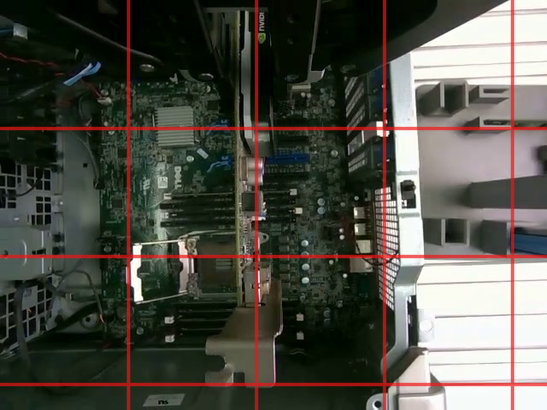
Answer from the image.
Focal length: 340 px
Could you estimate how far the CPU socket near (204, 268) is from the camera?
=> Roughly 38.0 centimetres.
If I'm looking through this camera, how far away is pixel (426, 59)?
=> Roughly 40.4 centimetres.
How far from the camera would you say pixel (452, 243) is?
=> Roughly 35.8 centimetres.
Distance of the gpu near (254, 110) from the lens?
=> Roughly 13.4 centimetres.
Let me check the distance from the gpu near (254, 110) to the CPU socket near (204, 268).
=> Roughly 28.0 centimetres.
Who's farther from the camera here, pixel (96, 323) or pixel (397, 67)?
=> Pixel (96, 323).
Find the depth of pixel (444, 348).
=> Roughly 39.3 centimetres.
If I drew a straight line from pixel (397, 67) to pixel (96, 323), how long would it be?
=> Roughly 41.8 centimetres.
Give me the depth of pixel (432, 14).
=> Roughly 7.3 centimetres.
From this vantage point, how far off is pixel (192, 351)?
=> Roughly 36.9 centimetres.
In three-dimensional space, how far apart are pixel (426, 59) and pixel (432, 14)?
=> Roughly 38.6 centimetres.
